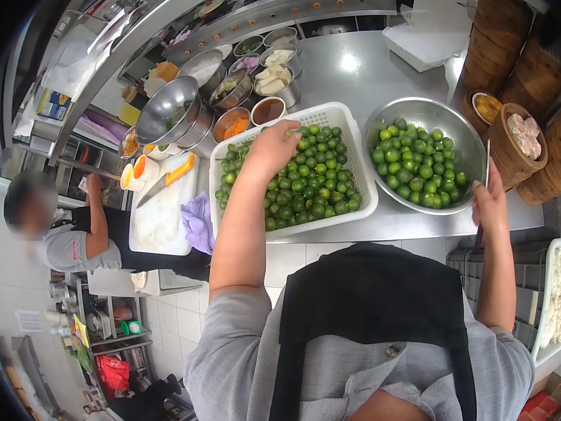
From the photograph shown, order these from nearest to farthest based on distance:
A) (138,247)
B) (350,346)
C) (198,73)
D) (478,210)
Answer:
1. (350,346)
2. (478,210)
3. (198,73)
4. (138,247)

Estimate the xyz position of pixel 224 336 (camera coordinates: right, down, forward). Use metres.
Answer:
(-0.063, 0.134, 0.198)

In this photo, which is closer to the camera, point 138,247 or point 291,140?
point 291,140

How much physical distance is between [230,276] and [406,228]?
37.1 cm

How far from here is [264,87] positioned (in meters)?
0.53

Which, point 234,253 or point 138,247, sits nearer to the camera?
point 234,253

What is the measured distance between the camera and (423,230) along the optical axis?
40.2cm

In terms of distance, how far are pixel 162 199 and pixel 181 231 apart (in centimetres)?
17.0

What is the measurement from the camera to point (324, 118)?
462 mm

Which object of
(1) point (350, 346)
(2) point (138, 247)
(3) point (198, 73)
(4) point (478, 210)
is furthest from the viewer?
(2) point (138, 247)

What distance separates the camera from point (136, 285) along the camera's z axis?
127.1cm

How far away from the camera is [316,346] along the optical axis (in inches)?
6.63

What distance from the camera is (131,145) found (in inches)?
29.04

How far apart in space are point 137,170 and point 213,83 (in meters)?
0.43

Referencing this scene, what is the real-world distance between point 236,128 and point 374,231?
1.531ft

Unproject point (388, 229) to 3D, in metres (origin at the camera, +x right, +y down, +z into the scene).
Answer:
(0.235, 0.039, 0.432)

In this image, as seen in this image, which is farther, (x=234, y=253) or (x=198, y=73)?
(x=198, y=73)

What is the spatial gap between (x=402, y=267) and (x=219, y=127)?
1.913ft

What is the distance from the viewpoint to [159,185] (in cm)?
71.8

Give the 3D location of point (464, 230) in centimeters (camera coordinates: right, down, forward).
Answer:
(41.0, 4.0, 35.2)

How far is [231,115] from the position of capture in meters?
0.58

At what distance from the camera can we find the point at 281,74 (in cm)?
52.1

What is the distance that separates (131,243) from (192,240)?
1.302 feet
